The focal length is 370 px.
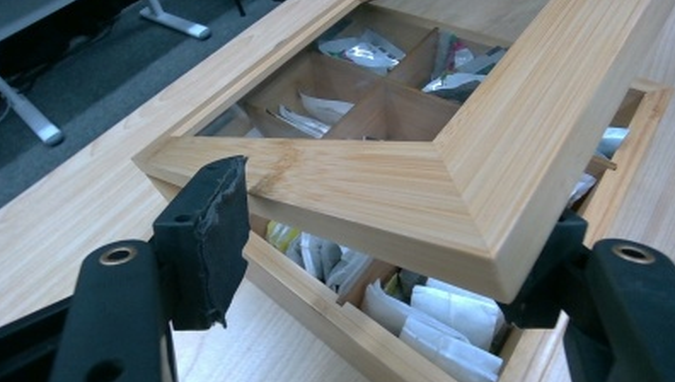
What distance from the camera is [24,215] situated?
1.035 feet

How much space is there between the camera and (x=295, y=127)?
23.6cm

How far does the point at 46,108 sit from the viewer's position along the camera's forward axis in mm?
1523

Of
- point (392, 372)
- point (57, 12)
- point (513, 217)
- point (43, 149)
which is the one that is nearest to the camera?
point (513, 217)

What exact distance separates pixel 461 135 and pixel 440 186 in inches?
0.65

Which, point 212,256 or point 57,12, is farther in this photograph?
point 57,12

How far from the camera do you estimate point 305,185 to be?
10.1cm

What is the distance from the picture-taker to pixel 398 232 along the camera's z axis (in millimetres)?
76

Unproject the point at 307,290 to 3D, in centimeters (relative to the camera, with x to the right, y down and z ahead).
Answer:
(-1.4, 4.6, 17.1)

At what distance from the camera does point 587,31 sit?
0.313ft

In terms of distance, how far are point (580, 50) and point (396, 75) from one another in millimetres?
180

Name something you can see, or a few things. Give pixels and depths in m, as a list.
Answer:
- lid [479, 200]: 0.072 m

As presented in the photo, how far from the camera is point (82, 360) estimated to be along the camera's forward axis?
0.154ft

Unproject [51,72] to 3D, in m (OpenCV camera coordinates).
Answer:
(-1.332, -0.553, 1.679)

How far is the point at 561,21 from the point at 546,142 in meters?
0.05

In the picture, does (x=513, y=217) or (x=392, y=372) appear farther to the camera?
(x=392, y=372)

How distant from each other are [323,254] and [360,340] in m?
0.05

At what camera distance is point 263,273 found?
19.8 centimetres
